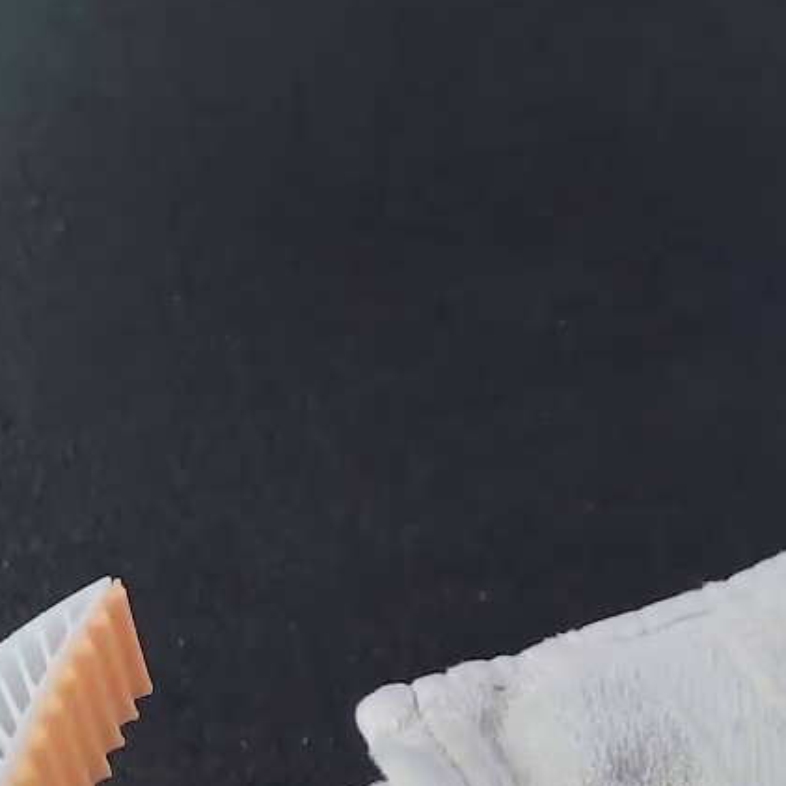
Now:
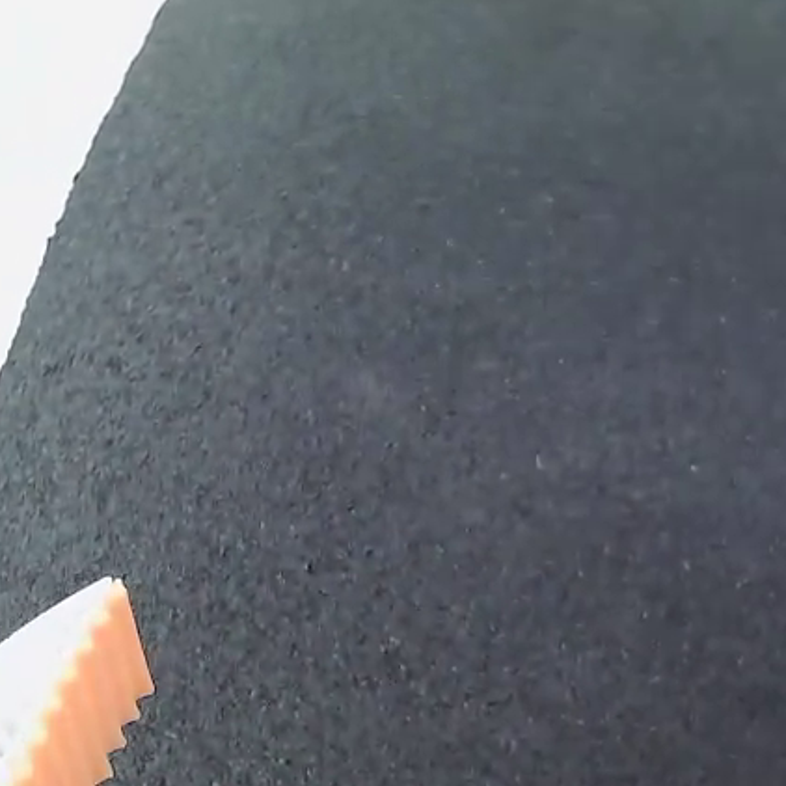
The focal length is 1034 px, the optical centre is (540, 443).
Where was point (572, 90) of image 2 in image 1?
[104, 89]
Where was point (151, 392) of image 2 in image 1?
out of view
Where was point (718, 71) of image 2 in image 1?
[264, 31]
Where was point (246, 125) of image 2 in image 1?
out of view
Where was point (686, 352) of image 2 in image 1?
[182, 384]
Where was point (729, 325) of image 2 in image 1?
[231, 340]
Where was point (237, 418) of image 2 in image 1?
out of view
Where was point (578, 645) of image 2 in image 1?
hidden
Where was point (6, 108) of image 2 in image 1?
out of view
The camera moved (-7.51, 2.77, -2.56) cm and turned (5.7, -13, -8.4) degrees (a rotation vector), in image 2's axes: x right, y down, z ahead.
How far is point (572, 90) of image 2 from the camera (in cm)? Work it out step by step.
Match in image 1: (104, 89)
Lens distortion: too large to triangulate
Depth by eye ≈ 38.4 cm
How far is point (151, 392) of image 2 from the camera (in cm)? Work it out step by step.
Match in image 1: out of view, so can't triangulate
Depth by eye ≈ 28.0 cm
